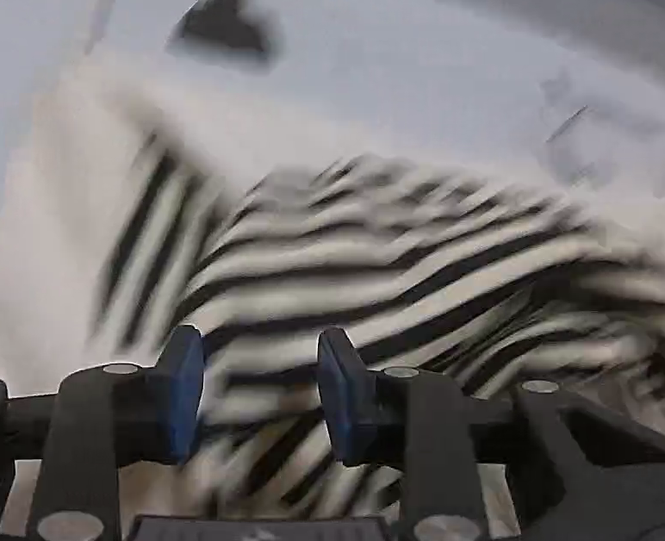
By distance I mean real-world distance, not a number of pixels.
The estimated distance from the spot at pixel (x=241, y=421) to the spot at pixel (x=310, y=269) is 0.060 meters.
The photo places the spot at pixel (x=310, y=269) at a depth of 0.226 meters.
Looking through the camera, the spot at pixel (x=368, y=419) is about 0.103 meters away.
The distance from the camera to the spot at pixel (x=549, y=525) is 0.065 meters.
The distance of the spot at pixel (x=179, y=15) from the spot at pixel (x=475, y=425) is about 0.289 meters.
